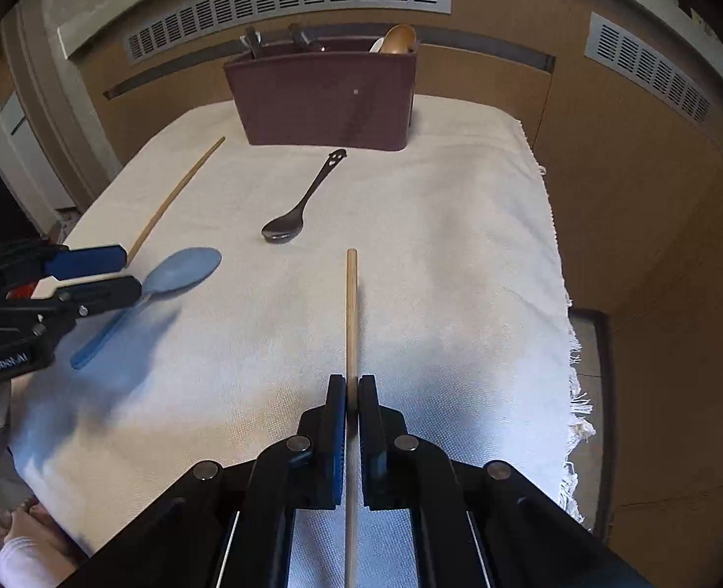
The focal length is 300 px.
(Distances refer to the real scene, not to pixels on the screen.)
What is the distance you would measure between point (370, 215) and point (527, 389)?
157 millimetres

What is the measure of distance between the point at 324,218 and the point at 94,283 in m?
0.16

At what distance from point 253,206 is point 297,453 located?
209 millimetres

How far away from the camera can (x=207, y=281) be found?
0.624 ft

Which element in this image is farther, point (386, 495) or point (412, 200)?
point (412, 200)

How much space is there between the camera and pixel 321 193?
9.24 inches

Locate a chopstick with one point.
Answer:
(352,316)

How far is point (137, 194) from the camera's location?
26.9 cm

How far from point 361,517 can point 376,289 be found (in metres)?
0.13

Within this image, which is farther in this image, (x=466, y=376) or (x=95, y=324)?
(x=95, y=324)

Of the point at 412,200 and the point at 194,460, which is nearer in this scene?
the point at 194,460

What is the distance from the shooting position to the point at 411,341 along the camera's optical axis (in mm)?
161

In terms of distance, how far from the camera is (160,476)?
116mm

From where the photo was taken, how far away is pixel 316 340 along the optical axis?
16.4 cm

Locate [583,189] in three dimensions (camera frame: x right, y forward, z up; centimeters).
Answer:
(38.6, 39.7, 18.5)

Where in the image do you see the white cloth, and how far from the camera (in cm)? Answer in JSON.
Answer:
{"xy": [452, 218], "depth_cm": 20.7}

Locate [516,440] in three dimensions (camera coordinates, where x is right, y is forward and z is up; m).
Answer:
(0.079, 0.124, -0.072)

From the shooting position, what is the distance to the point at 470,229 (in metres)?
0.20

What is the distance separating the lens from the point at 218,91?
402 mm
